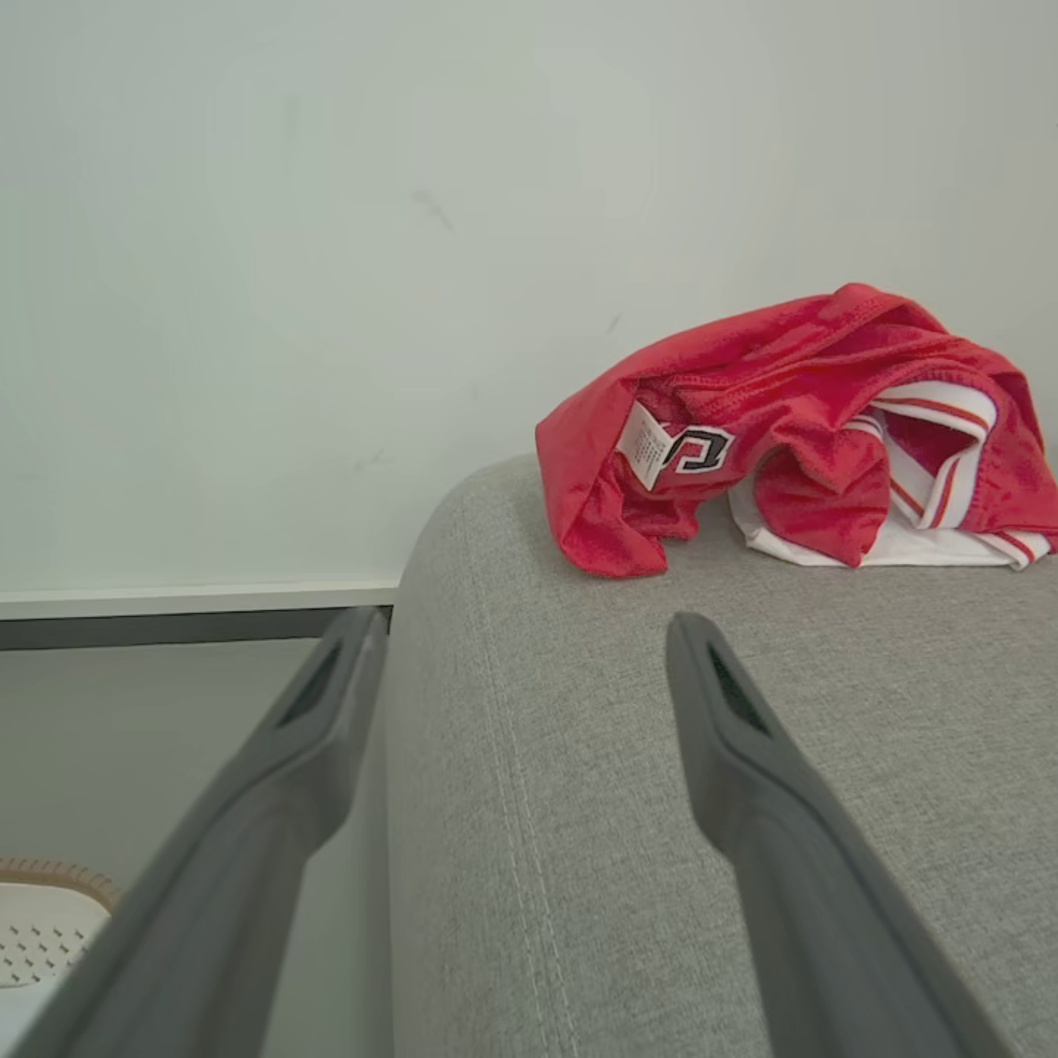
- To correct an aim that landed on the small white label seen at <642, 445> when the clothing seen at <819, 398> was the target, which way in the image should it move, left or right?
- Right
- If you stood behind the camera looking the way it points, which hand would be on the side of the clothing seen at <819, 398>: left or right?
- Right
